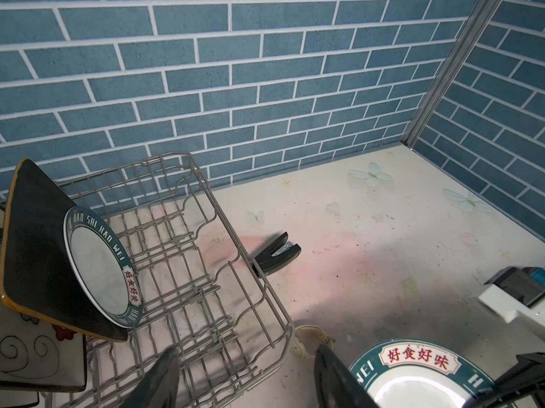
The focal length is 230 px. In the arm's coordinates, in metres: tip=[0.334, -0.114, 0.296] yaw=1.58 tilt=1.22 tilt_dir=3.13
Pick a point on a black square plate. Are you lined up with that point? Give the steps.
Black square plate: at (33, 241)
Where the gripper would land, going straight down: below the image
Gap right in the image ≈ -0.232 m
Gap up in the image ≈ 0.128 m
Image right, in the arm's axes = (cos(yaw), sin(yaw)) = (cos(1.58), sin(1.58)) = (-0.009, 1.000)
Image up, in the arm's axes = (-sin(yaw), cos(yaw)) = (-1.000, -0.009)
Move = gap right × image right + gap up × image up = -0.232 × (-0.009, 1.000) + 0.128 × (-1.000, -0.009) = (-0.126, -0.233) m
Target = tip + move = (0.334, -0.114) + (-0.126, -0.233) = (0.208, -0.347) m
Length of the move = √((-0.126)² + (-0.233)²) = 0.265 m
Lined up (within 0.02 m)? 0.265 ≥ 0.02, so no
